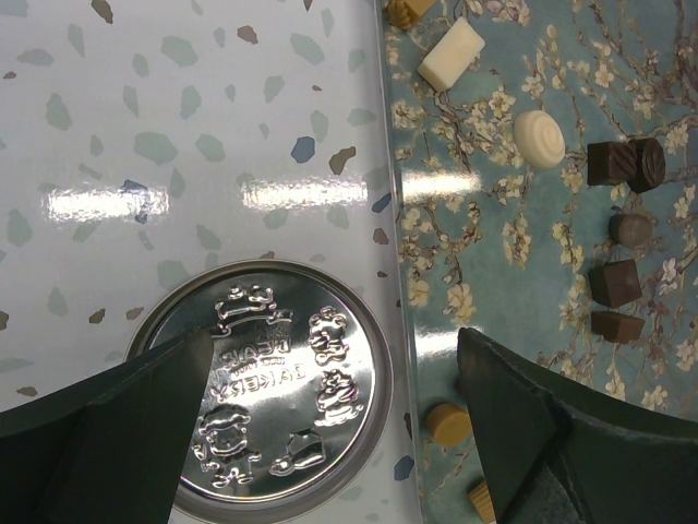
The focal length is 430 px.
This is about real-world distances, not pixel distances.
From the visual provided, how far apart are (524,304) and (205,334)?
202 mm

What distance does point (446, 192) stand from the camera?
0.252 m

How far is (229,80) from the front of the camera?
219mm

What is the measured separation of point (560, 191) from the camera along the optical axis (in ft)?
0.898

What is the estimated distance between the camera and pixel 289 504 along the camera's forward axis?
231mm

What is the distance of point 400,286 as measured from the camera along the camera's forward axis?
9.70 inches

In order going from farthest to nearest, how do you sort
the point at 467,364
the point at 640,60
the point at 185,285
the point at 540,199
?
the point at 640,60, the point at 540,199, the point at 185,285, the point at 467,364

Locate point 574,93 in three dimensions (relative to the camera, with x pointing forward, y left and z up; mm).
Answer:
(275, -142, 112)

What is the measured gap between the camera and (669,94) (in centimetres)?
29.9

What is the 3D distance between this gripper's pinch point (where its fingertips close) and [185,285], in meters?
0.100

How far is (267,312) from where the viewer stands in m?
0.226

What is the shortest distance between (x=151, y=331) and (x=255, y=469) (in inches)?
3.67

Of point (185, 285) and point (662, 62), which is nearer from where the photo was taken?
point (185, 285)

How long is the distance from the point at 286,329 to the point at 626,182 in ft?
0.815

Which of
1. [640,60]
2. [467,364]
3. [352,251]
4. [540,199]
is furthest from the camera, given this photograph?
[640,60]

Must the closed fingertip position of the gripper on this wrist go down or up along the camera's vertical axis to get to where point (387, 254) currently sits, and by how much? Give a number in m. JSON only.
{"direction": "up", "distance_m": 0.031}

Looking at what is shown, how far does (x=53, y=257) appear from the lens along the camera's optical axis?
7.83 inches

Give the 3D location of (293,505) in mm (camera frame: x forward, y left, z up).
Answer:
(231, 34, -132)

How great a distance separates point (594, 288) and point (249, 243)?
0.223m

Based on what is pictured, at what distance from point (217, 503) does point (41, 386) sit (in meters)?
0.104

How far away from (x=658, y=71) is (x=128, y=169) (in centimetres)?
34.8

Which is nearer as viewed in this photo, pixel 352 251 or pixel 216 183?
pixel 216 183

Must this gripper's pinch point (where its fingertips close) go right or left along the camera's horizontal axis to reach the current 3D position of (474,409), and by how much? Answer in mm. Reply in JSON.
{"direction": "right", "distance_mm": 44}

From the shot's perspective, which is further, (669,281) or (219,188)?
(669,281)

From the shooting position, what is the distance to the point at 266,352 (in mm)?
227

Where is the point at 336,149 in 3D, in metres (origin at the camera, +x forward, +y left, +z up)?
(0.237, 0.011, 0.065)

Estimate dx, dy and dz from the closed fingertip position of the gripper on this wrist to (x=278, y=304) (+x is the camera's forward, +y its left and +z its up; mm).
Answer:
(79, 33, 4)
